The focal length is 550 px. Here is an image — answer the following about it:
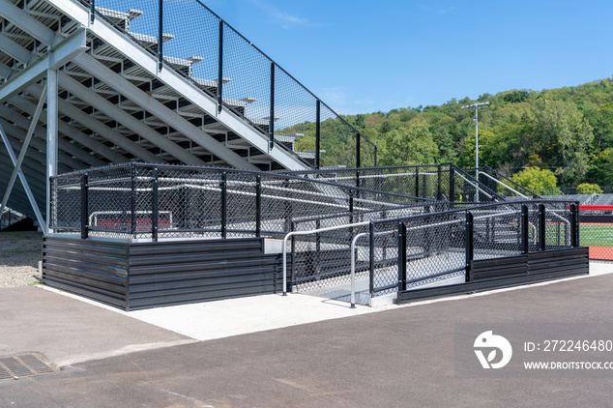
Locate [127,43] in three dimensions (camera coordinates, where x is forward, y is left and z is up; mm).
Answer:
(11232, 3665, 3288)

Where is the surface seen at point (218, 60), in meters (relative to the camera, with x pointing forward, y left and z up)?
(12.65, 2.03, 3.30)

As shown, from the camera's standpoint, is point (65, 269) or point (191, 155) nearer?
point (65, 269)

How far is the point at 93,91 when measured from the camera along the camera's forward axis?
13542 mm

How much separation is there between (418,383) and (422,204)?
6.30 metres

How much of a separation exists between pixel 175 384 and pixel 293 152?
10408 millimetres

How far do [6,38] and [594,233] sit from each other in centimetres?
2704

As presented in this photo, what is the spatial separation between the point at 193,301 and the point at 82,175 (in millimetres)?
2830

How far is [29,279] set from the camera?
10970 mm

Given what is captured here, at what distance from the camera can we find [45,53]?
12245mm

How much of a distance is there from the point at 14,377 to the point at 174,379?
1.38 meters

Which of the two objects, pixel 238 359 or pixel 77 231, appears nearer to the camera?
pixel 238 359

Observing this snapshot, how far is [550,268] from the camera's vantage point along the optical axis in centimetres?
1071

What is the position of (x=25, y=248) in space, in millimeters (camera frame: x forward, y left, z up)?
(17799, 9139, -1463)

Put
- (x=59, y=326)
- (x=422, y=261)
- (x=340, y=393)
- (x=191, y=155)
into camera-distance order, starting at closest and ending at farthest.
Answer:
(x=340, y=393), (x=59, y=326), (x=422, y=261), (x=191, y=155)

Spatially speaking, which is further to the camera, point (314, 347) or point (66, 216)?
point (66, 216)

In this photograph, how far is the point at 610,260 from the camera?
45.9ft

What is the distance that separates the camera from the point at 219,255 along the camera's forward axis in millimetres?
8521

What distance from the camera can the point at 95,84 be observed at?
43.8ft

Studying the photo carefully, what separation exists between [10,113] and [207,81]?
328 inches

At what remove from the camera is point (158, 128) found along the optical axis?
15.3 meters

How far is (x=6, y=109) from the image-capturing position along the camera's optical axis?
1698 cm

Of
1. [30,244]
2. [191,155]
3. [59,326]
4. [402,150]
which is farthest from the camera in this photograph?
[402,150]
